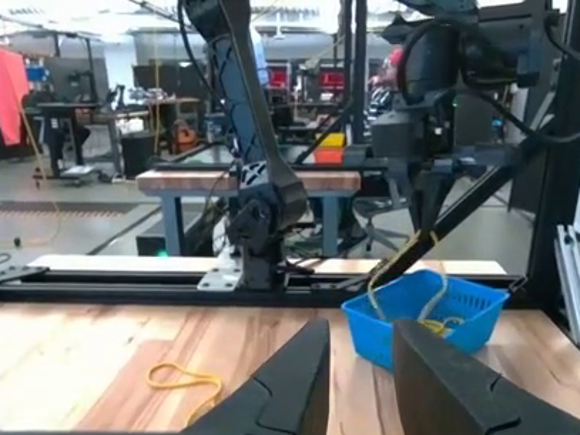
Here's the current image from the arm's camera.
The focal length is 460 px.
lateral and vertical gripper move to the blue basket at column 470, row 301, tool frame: right: 0.156m; down: 0.168m
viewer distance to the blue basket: 0.525m
